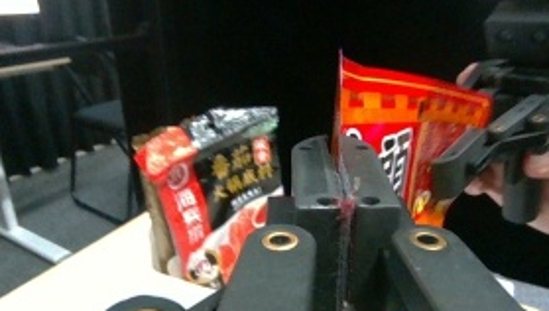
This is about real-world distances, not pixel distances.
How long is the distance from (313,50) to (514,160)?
40.63 inches

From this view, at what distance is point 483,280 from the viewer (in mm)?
61

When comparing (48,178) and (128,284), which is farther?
(48,178)

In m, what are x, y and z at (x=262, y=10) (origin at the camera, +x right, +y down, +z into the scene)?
(-0.034, -0.430, 1.279)

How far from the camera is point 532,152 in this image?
0.724 feet

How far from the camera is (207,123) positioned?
0.422m

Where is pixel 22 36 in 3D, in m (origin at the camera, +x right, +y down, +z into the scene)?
(-1.220, -0.578, 2.113)

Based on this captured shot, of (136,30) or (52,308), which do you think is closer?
(52,308)

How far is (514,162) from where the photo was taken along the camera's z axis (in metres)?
0.233

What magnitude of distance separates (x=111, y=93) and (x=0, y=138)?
614 mm

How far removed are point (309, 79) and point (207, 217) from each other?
2.883 feet

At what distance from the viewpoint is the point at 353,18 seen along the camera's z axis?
114.1 centimetres

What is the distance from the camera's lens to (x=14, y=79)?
7.013 ft

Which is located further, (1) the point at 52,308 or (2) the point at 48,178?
(2) the point at 48,178

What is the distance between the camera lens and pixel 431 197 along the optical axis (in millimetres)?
209

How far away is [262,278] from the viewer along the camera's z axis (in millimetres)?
63

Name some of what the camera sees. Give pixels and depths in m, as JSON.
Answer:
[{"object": "bag", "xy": [394, 138], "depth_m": 0.171}]

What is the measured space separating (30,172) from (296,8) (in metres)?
1.796
